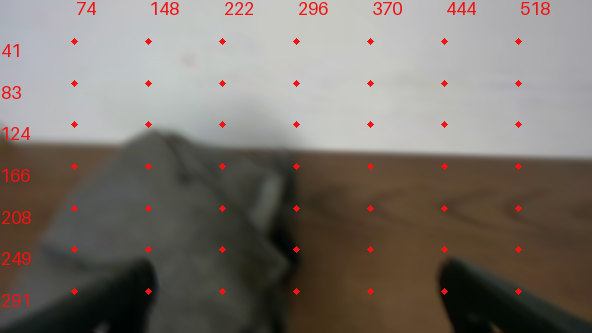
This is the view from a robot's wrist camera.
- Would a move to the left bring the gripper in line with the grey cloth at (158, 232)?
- Yes.
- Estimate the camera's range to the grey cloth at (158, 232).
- 34.1 cm.
